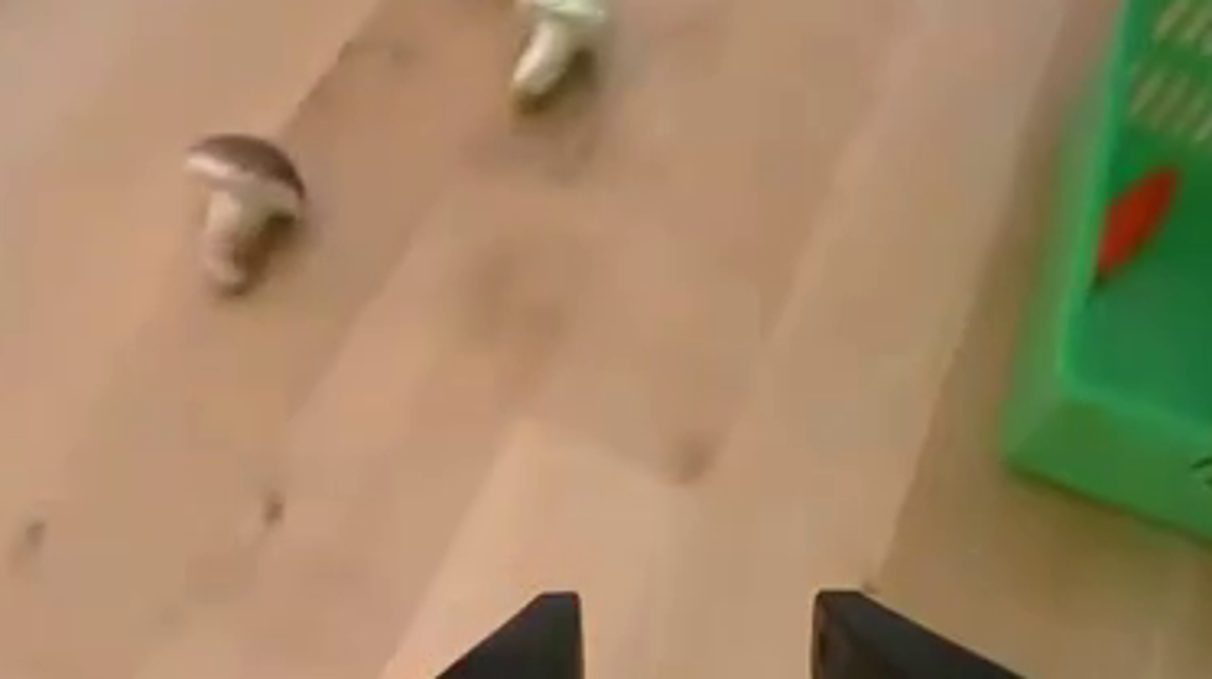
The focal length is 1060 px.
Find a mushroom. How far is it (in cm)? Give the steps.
Location: (248, 173)
Endpoints: (206, 216), (305, 198)
Size in the image = sqrt((305 - 206)^2 + (216 - 198)^2) = 101 px
Actual size: about 2.4 cm
Depth = focal length * actual size / size in the image = 1060 * 2.4 / 101 = 25.2 cm
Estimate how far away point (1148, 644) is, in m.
0.252
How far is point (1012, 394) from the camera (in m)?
0.271
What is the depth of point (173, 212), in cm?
26.7
